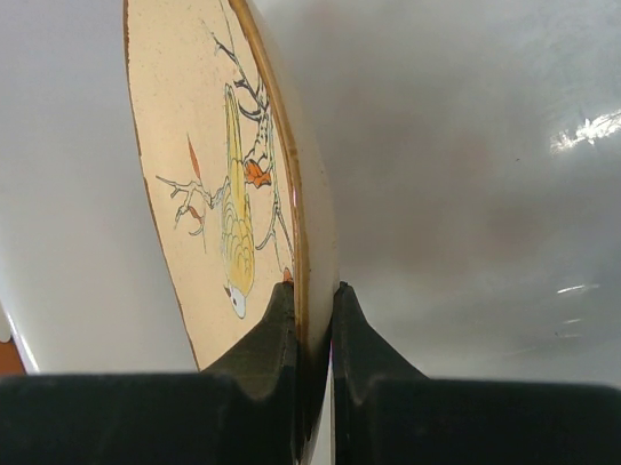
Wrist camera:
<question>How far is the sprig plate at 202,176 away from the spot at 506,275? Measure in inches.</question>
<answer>approx. 5.7 in</answer>
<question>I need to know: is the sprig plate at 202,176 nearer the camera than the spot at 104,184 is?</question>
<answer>yep</answer>
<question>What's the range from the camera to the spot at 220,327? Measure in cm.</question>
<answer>approx. 22.2 cm</answer>
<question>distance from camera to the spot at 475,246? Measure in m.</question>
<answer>approx. 0.207 m</answer>
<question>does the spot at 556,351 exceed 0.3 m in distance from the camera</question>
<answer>nope</answer>
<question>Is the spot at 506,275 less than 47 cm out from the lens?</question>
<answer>yep</answer>
